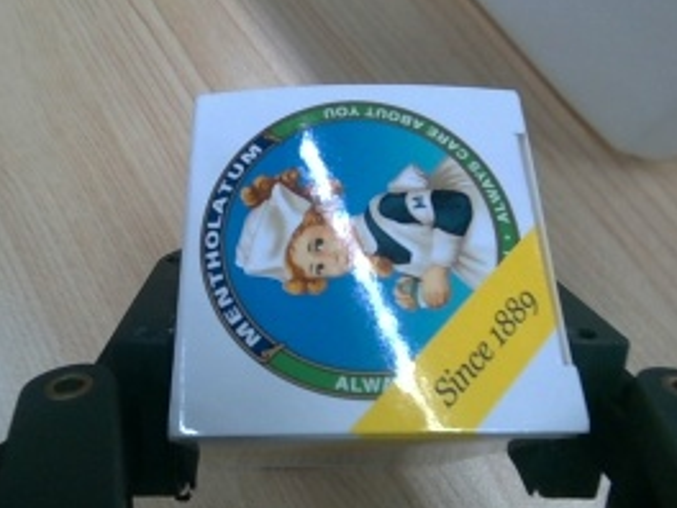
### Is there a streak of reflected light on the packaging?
Yes, a bright streak of glare runs across the printed picture.

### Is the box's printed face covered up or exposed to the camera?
The printed face is exposed to the camera.

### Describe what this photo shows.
A white box with a round printed logo sits between the black jaws of a gripper, seen from above. Below it is a pale surface with a wood grain pattern, and part of a plain whitish object shows in the top right corner.

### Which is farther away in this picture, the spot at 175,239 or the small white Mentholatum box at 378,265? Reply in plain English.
The spot at 175,239, by depth.

